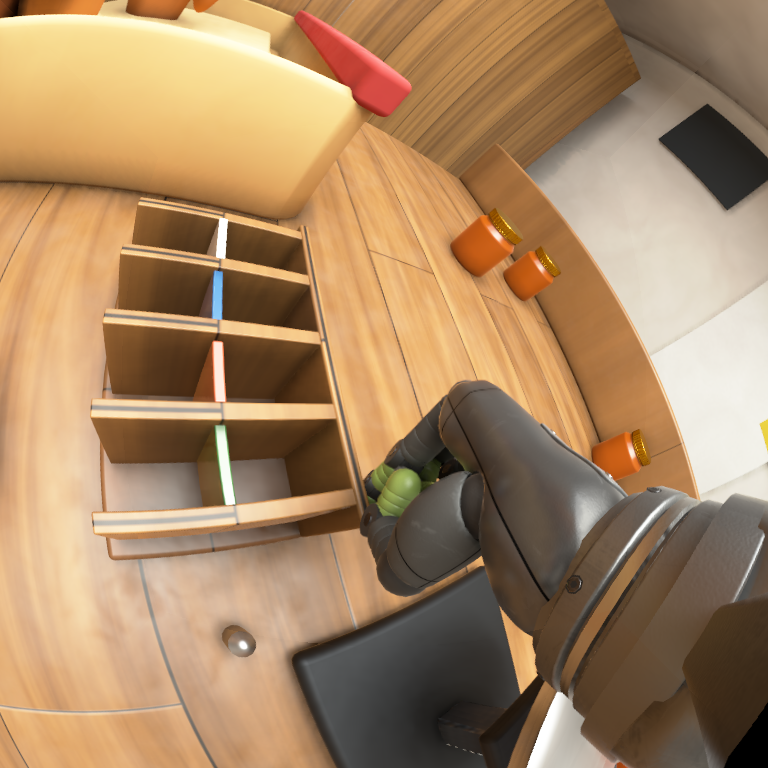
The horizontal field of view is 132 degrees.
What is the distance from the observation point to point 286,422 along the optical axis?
0.534 ft

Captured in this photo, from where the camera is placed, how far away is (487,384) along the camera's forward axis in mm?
133

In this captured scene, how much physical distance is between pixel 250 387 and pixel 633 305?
1931 mm

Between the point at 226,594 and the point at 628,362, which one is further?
the point at 628,362

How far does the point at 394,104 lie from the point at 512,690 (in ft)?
2.02

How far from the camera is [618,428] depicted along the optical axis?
27.67 inches

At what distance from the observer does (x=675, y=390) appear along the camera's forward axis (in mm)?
1234

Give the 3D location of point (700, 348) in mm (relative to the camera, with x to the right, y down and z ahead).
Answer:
(1572, -176, 1125)

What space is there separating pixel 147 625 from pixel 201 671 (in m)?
0.04

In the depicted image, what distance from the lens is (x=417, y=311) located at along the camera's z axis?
1.478 ft

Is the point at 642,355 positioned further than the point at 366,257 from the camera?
Yes

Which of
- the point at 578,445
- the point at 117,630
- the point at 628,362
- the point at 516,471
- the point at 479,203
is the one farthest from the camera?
the point at 479,203

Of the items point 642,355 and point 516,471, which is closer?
point 516,471

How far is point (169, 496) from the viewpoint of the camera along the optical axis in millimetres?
171

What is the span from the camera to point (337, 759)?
125 mm

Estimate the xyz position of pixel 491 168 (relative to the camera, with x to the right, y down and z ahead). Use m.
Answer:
(0.393, -0.788, 1.003)

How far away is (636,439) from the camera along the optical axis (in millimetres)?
579

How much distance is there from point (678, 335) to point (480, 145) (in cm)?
146.1

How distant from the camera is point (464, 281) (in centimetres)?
60.9

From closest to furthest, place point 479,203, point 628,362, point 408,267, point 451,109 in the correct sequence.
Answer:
point 408,267, point 628,362, point 479,203, point 451,109

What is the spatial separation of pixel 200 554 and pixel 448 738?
0.25m

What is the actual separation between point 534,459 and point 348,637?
0.20 m

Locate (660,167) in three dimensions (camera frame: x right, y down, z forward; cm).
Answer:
(161.3, -126.3, 117.3)
